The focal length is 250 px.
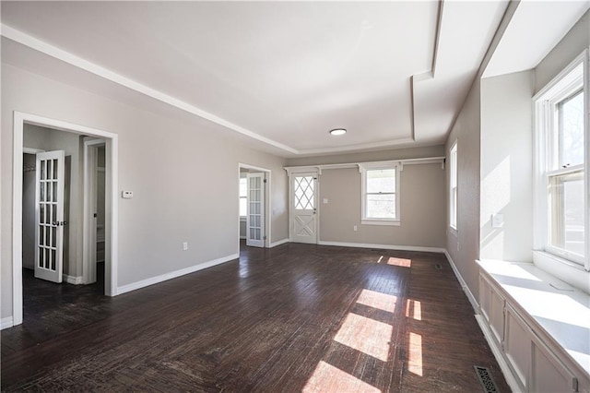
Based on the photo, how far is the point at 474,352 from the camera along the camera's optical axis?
2.10 metres

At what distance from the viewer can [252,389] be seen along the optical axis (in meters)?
1.70

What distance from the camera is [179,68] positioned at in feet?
8.85

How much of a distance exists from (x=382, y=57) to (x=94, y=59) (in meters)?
2.86

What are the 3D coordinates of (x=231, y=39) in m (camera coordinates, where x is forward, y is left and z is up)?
(2.20, 0.55, 1.37)

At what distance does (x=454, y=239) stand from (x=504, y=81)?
116 inches

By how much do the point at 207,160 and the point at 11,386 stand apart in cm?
375

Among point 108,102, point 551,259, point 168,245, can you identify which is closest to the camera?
point 551,259

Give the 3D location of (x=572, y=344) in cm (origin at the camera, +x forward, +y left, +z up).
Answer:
(111, -122, -65)

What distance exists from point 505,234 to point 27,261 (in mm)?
7142

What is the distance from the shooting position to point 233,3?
1798mm

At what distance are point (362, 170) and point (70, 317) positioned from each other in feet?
20.7

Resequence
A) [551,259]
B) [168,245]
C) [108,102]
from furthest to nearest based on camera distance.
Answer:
[168,245], [108,102], [551,259]

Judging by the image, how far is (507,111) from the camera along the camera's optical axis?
2363 millimetres

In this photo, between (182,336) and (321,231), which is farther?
(321,231)

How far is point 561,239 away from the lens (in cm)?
196

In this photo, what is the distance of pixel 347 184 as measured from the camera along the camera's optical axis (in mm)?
7141

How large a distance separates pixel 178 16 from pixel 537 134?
3.14 m

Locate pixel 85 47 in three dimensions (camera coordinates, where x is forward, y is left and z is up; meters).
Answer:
(2.32, 1.92, 1.37)

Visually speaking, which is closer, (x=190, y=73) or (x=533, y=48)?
(x=533, y=48)

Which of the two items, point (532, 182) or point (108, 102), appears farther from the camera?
point (108, 102)

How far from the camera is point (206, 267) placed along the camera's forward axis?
4863 millimetres

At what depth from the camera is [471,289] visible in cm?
307
